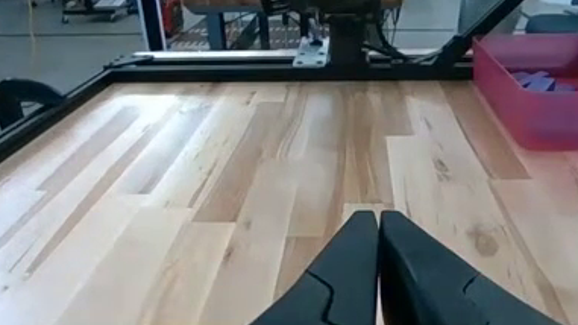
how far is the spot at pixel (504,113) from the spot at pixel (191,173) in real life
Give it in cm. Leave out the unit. 35.7
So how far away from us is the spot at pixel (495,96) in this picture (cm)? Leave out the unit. 58.3
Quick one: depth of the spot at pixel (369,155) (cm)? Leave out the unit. 50.8
